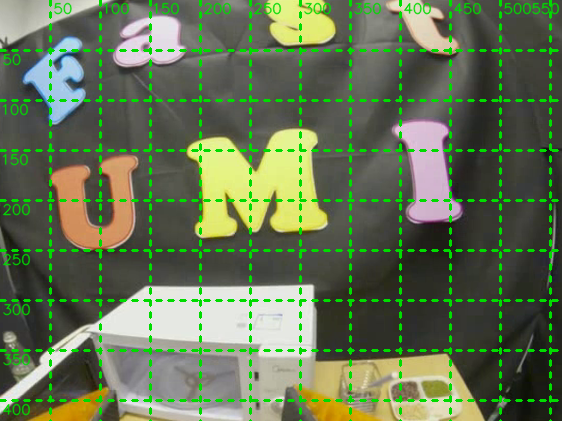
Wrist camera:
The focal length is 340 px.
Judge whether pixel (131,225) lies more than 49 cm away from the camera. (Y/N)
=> Y
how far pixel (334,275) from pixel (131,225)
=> The direct distance between pixel (334,275) and pixel (131,225) works out to 59.6 cm.
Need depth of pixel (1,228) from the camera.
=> The camera is separated from pixel (1,228) by 91.0 cm.
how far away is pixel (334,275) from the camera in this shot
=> In this image, the depth of pixel (334,275) is roughly 87.3 cm.
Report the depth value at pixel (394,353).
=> The estimated depth of pixel (394,353) from the camera is 86.0 cm.
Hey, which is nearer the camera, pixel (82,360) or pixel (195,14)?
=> Between pixel (82,360) and pixel (195,14), the one that comes first in depth is pixel (82,360).
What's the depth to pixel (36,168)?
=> Looking through the camera, pixel (36,168) is about 90.3 cm away.
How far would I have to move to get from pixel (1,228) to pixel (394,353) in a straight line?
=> The segment joining pixel (1,228) and pixel (394,353) has a length of 143.6 cm.
